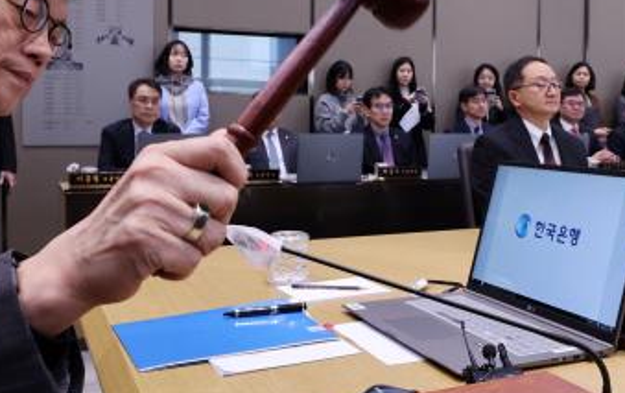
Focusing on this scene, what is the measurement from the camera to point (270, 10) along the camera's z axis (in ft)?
17.5

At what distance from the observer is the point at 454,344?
1.10 metres

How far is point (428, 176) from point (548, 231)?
2.91m

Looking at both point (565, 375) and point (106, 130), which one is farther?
point (106, 130)

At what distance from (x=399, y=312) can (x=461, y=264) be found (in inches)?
21.8

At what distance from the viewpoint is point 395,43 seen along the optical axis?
5949 millimetres

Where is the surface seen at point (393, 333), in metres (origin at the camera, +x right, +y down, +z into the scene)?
(0.14, 0.24, 1.16)

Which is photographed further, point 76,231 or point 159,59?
point 159,59

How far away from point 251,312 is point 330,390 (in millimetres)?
355

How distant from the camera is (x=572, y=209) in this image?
118 centimetres

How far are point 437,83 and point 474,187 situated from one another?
3.56 metres

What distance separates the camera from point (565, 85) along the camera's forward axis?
6.72 metres

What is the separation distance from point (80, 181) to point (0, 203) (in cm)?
140

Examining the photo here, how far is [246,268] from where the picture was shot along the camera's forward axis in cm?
169

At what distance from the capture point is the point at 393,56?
5941 millimetres

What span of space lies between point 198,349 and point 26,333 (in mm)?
580

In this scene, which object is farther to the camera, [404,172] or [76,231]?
[404,172]

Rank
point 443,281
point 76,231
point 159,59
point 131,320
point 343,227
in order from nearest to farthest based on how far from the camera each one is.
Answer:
1. point 76,231
2. point 131,320
3. point 443,281
4. point 343,227
5. point 159,59

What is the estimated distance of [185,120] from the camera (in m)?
4.83

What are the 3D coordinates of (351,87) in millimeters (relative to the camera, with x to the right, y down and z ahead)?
(318, -938, 5517)

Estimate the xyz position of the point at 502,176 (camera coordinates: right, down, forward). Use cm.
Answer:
(38, -4, 137)

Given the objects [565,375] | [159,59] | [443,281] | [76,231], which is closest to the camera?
[76,231]

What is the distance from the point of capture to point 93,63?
15.4 feet
